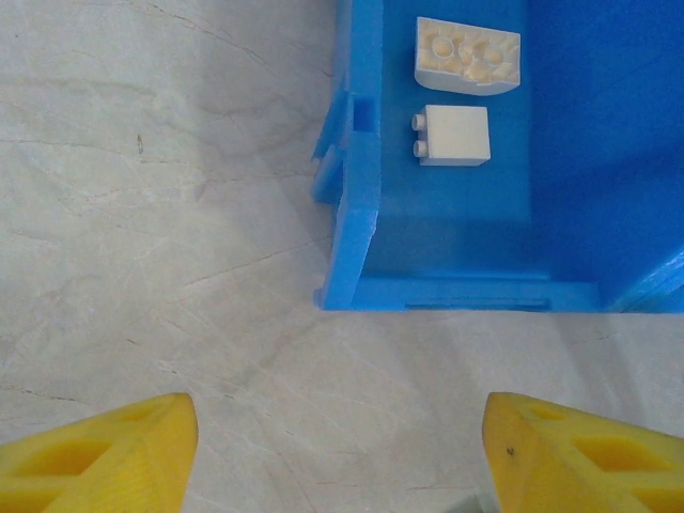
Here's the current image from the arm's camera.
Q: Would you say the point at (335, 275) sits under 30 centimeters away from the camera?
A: Yes
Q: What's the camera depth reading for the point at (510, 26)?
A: 27.1 centimeters
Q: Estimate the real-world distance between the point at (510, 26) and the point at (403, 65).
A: 8.1 centimeters
